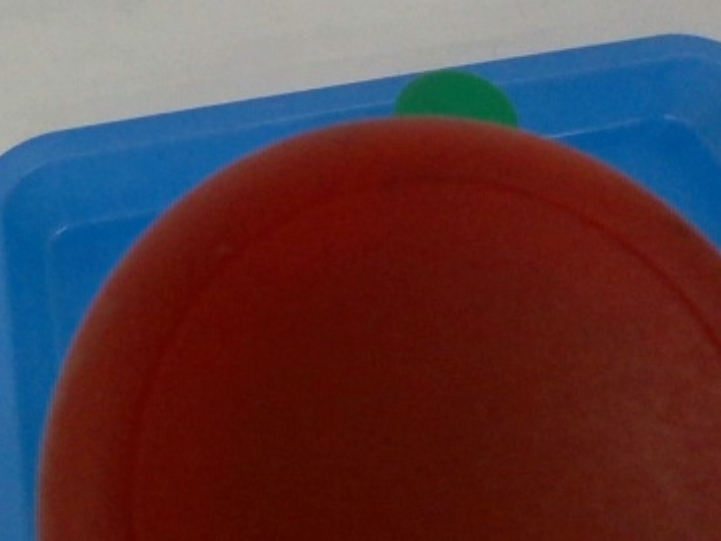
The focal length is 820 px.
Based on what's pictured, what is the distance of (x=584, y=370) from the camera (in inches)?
3.03

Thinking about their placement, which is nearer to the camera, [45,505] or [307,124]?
[45,505]

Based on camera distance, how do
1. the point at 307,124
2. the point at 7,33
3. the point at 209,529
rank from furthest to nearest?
1. the point at 7,33
2. the point at 307,124
3. the point at 209,529

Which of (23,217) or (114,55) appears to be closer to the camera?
(23,217)

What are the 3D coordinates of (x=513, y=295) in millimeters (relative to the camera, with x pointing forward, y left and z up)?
(77, -14, -2)

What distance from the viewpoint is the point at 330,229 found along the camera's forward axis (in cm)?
7.6

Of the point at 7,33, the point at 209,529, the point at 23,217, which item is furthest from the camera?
the point at 7,33

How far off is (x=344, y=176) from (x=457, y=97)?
191 millimetres

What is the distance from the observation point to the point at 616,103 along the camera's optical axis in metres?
0.362

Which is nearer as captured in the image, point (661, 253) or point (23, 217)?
point (661, 253)

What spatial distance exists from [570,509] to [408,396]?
1.7cm

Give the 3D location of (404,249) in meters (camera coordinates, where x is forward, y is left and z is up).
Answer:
(0.076, -0.004, 0.002)

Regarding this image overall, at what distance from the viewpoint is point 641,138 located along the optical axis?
366mm

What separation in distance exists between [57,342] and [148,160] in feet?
0.242

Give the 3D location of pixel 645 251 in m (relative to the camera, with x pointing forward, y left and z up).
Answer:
(0.080, -0.026, 0.002)

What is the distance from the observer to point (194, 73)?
35.7 cm

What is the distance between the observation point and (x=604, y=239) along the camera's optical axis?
80 mm

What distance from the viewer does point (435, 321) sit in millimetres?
76

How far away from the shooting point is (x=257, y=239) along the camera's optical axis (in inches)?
2.95

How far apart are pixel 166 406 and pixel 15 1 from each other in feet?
1.183

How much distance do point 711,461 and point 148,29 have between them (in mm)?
345

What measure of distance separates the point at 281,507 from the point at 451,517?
0.015m

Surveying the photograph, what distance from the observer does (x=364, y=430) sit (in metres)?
0.074
